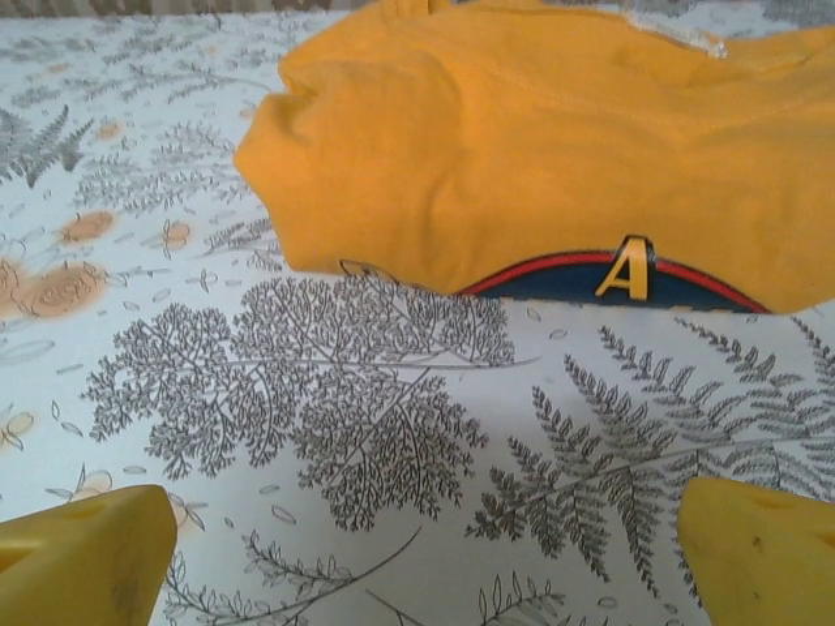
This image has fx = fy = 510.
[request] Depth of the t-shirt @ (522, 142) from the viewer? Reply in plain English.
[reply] Measured from the camera, the t-shirt @ (522, 142) is 178 mm away.
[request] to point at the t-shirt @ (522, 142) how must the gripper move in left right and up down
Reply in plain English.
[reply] Centering the claw on the t-shirt @ (522, 142) means moving it 35 mm to the right and 50 mm up.
